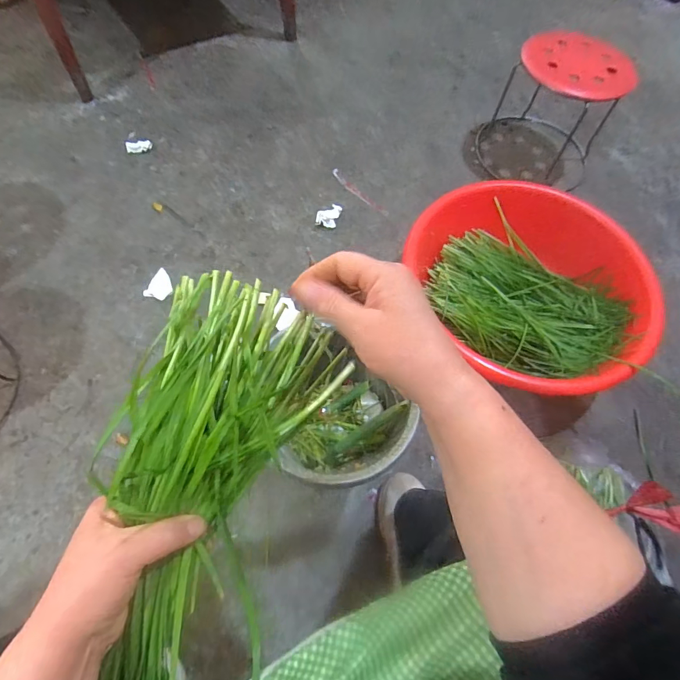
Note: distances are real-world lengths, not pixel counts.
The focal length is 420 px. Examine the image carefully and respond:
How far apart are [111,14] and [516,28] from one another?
1.515m

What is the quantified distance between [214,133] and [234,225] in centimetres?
38.4

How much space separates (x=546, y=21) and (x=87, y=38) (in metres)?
1.691

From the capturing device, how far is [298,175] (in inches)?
46.23

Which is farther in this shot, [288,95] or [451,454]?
[288,95]

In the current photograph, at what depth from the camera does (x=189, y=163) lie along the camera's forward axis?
118.9 centimetres

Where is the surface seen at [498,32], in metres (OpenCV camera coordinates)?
(0.584, -1.129, 1.527)

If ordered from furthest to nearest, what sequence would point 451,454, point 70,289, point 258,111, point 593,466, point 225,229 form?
point 258,111 → point 225,229 → point 70,289 → point 593,466 → point 451,454

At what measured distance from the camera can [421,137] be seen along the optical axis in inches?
48.72

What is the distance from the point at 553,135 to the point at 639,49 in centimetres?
63.2

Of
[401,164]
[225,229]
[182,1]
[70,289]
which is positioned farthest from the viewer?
[182,1]

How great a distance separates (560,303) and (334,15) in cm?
137.2

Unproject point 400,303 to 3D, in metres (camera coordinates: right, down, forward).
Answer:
(0.039, -0.024, 0.270)

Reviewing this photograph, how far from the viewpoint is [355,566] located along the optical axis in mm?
749

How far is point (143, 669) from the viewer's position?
0.989ft

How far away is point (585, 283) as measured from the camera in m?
0.966

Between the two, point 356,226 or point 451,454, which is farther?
point 356,226

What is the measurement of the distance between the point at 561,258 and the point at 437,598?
2.956ft

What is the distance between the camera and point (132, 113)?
1278 millimetres

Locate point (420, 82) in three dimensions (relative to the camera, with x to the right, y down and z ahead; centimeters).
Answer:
(27.0, -86.4, 139.5)

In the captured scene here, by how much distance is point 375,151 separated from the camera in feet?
4.032

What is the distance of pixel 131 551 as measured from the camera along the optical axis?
27.8cm

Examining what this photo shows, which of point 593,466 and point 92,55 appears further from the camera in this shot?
point 92,55
